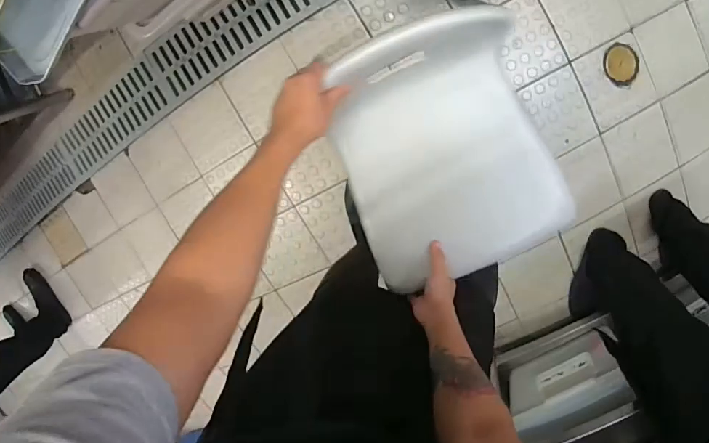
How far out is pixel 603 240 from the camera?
3.658 ft

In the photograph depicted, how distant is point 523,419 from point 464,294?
1.485ft

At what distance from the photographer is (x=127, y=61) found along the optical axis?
1.169 meters

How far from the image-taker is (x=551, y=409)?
0.913 m

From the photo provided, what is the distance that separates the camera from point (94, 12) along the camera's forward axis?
46.0 centimetres

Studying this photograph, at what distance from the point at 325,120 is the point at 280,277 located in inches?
36.46

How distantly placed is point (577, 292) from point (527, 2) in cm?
82.3

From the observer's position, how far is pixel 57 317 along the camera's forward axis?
1590 mm

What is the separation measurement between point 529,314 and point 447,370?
887 millimetres

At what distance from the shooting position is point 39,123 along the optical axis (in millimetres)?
1277

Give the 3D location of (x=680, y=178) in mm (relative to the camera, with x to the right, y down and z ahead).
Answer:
(941, -95, 1038)

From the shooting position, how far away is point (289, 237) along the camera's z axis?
1309 millimetres

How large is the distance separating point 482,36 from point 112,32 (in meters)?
1.133

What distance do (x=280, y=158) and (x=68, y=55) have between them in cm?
124.5

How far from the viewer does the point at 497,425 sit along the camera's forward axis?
40.2 centimetres

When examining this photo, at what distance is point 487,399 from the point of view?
44.2 cm

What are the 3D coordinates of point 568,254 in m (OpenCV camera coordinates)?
(0.625, 0.109, 1.204)

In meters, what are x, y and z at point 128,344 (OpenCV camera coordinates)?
(-0.139, 0.080, 0.248)
